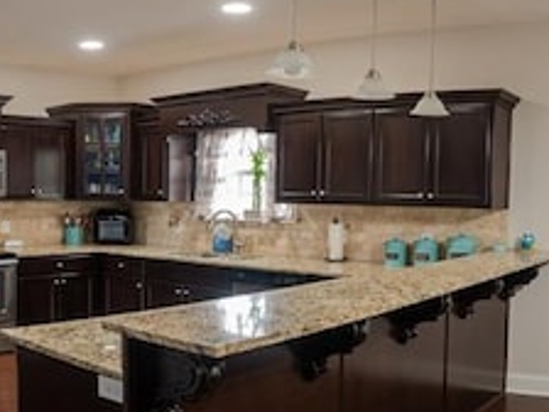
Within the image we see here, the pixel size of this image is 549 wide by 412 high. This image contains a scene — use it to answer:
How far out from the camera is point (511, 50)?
19.5 feet

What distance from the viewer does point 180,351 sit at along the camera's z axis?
2.67 m

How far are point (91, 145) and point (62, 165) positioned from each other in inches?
12.6

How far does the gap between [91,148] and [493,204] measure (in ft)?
12.1

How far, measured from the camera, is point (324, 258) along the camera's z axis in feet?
22.0

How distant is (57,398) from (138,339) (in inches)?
23.2

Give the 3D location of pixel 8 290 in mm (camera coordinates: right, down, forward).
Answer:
(-2151, 683, 6823)

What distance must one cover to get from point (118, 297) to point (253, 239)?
128 centimetres

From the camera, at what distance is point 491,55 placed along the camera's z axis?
5990mm

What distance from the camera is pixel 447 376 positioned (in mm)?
4771

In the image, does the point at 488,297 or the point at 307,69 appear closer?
the point at 307,69

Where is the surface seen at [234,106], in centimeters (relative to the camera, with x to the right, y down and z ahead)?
(-32, -77, 675)

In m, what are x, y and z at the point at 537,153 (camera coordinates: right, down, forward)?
(1.73, -0.34, 5.90)

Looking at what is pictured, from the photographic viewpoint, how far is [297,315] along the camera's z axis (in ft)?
9.81

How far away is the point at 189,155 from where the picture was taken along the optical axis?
7.48 metres

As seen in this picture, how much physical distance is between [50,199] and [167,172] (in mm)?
1138

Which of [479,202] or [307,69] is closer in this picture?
[307,69]

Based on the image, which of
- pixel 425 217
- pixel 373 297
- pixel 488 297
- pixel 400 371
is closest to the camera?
pixel 373 297

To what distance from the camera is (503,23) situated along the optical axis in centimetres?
589

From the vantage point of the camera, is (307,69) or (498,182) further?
(498,182)

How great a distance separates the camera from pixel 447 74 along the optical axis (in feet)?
20.0

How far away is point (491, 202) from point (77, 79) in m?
4.24

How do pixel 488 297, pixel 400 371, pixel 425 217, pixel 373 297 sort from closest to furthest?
pixel 373 297, pixel 400 371, pixel 488 297, pixel 425 217
